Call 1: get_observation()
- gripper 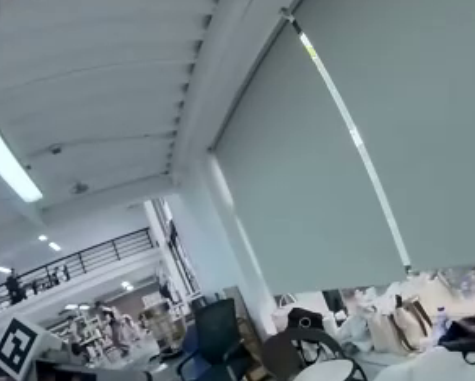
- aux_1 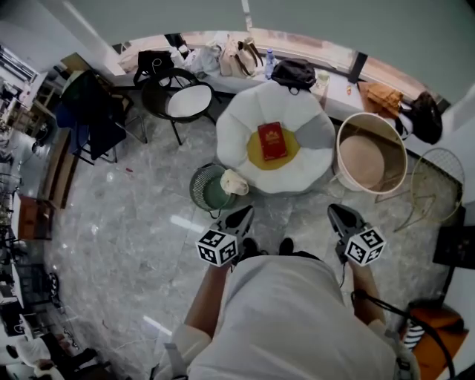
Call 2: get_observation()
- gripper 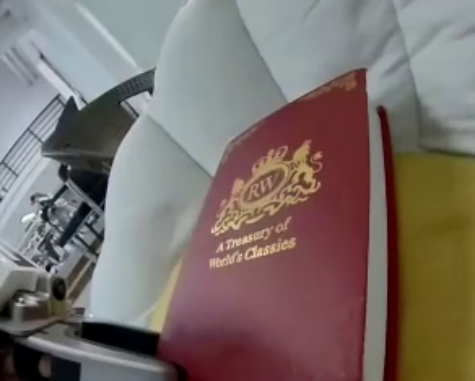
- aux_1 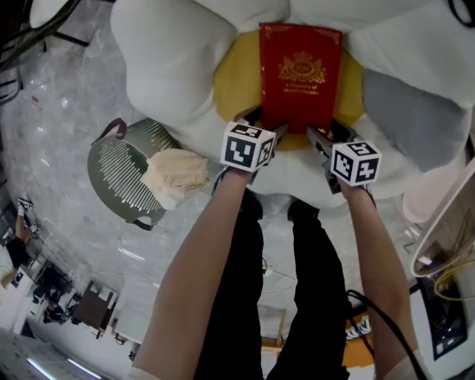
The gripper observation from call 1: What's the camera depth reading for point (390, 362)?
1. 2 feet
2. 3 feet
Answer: 2.
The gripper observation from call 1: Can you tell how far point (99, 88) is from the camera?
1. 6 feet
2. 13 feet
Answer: 1.
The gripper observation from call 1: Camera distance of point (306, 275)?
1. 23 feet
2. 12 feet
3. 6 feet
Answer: 3.
